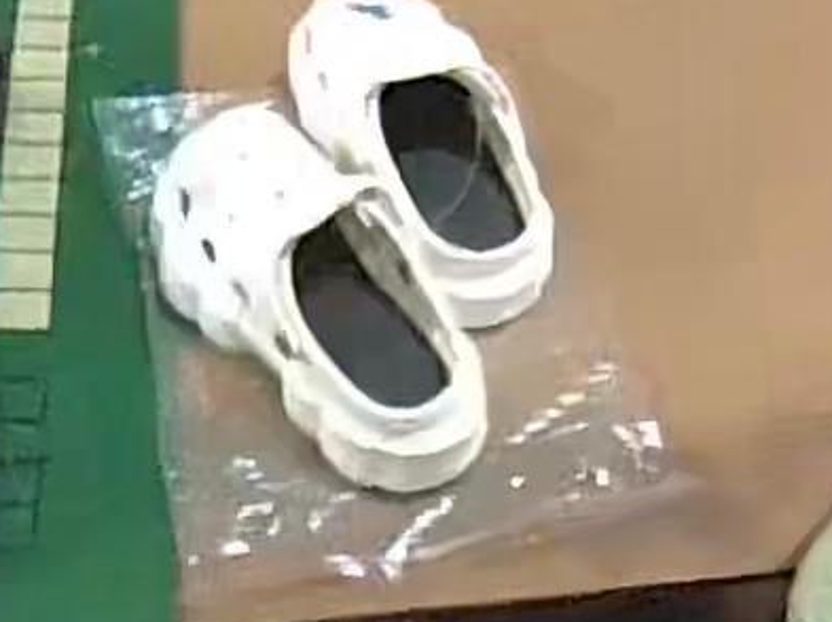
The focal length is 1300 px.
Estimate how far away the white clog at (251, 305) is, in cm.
74.4
